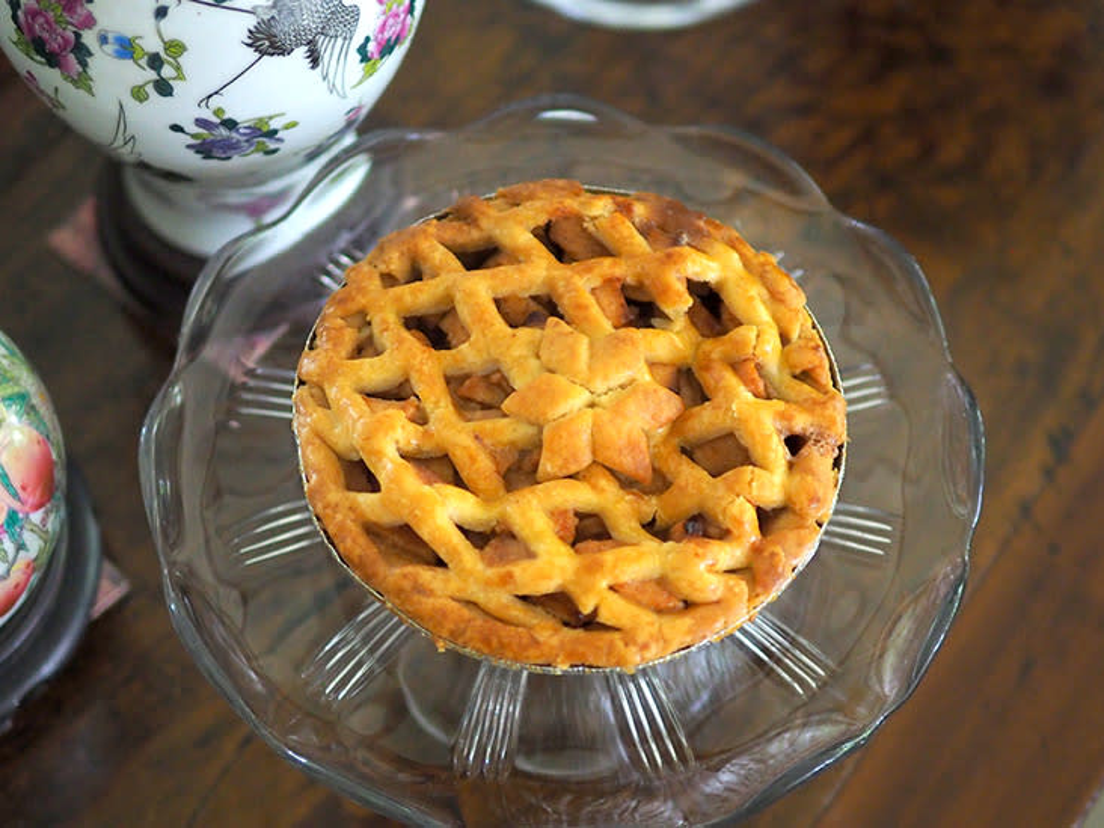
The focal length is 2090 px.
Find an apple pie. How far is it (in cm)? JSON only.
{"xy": [570, 426], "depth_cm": 73.1}
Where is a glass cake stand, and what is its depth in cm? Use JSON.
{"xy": [581, 717], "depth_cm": 78.6}
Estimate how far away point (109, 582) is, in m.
0.820
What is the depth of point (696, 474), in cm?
72.9
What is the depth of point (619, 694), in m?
0.791
